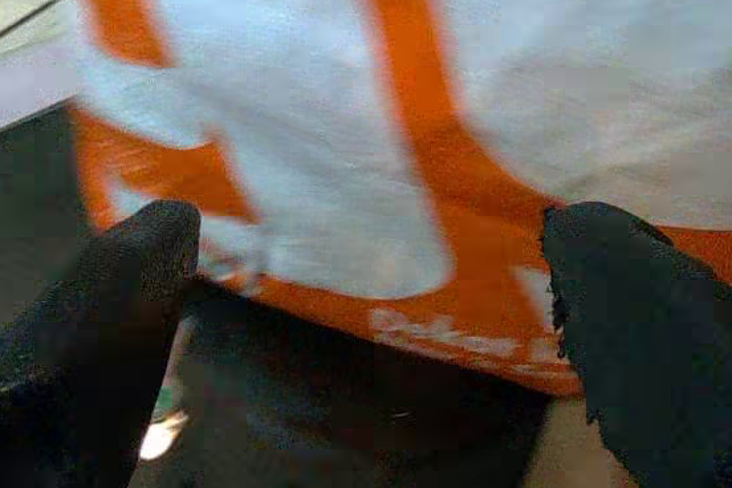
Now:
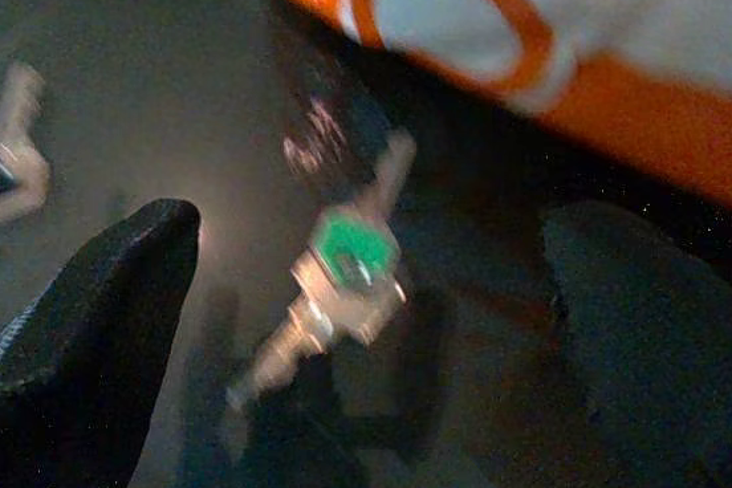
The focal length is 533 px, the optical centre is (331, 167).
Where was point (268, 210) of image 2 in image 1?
hidden
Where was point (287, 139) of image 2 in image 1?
hidden
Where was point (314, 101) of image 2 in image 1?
hidden
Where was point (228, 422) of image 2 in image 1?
out of view
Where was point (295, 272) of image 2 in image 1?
hidden
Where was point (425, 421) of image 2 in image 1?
out of view
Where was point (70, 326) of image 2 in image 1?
on the gripper
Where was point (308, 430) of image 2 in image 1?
out of view
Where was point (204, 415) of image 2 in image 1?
out of view
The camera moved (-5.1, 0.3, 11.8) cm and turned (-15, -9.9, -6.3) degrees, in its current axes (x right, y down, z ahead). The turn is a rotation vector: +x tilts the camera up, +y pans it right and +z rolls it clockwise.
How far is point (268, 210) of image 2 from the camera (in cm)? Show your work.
Match in image 1: hidden, so can't triangulate
Estimated depth ≈ 15.5 cm
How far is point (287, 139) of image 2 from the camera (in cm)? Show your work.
Match in image 1: hidden, so can't triangulate
Estimated depth ≈ 16.4 cm
